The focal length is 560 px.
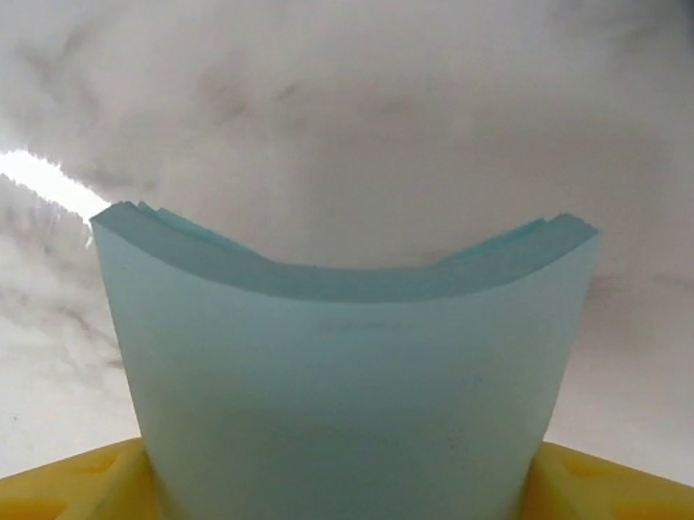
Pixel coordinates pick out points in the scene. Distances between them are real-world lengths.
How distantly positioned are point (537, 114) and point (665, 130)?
24 mm

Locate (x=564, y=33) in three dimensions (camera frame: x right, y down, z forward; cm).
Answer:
(3.8, -4.0, 9.7)

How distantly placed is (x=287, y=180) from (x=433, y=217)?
29mm

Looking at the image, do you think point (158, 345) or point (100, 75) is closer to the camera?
point (158, 345)

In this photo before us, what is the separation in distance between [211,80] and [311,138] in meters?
0.021

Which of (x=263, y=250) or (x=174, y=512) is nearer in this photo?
(x=174, y=512)

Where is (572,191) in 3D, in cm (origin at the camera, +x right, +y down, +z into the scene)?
(4.2, -1.3, 10.5)

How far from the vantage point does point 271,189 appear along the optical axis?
10.7 centimetres

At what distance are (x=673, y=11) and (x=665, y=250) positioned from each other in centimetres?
4.3

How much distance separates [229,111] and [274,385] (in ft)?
0.194

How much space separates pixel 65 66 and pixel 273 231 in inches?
1.93

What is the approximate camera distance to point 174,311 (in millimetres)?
66

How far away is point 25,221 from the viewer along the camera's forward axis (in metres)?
0.110

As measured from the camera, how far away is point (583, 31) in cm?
9.7

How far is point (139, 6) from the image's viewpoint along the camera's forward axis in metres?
0.098

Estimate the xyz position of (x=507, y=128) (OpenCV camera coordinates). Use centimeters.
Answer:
(2.9, -2.4, 10.2)

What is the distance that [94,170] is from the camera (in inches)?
4.20

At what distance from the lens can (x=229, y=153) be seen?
0.345 feet

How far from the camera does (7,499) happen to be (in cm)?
7.0

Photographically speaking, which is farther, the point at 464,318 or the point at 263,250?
the point at 263,250

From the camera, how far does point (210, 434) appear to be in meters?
0.070
